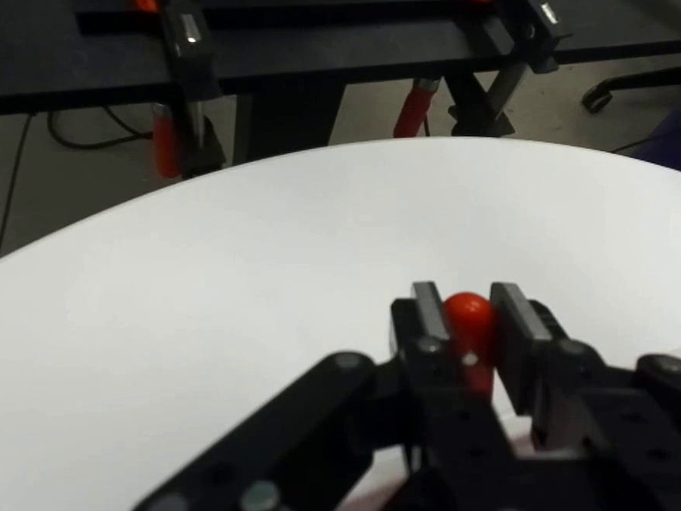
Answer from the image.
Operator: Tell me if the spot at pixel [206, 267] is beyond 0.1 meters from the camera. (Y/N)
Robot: Y
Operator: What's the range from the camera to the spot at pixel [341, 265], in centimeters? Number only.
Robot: 28.3
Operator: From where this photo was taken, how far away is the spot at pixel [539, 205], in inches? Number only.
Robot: 12.8
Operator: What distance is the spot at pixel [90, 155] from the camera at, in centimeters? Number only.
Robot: 112.9
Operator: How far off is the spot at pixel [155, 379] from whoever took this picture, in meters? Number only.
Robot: 0.242
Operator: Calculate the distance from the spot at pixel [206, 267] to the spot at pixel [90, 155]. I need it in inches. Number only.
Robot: 38.7
